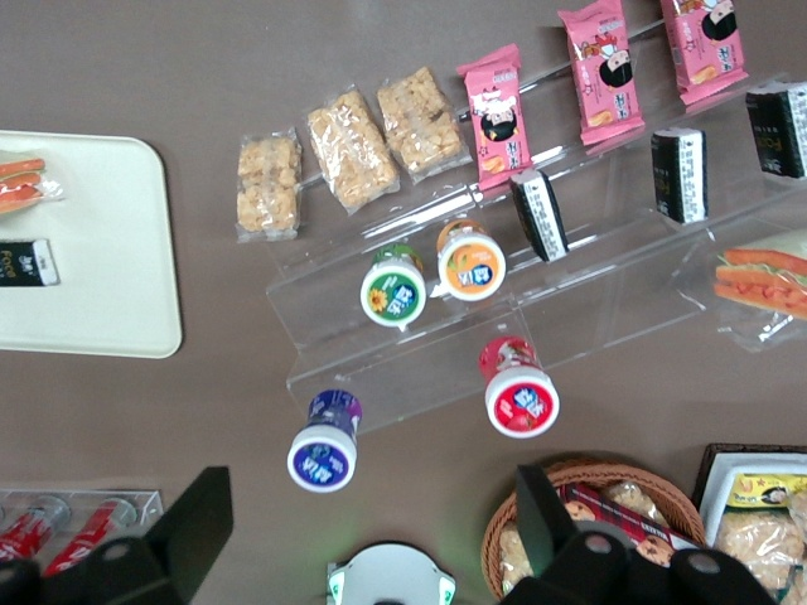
(1) If the white round lid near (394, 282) were turned to face away from the sandwich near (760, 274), which way would it face in the image, left or right?
Solution: Left
(2) If the photo were rotated a quarter turn counterclockwise, would the sandwich end up nearer the bottom or top?
Solution: Top
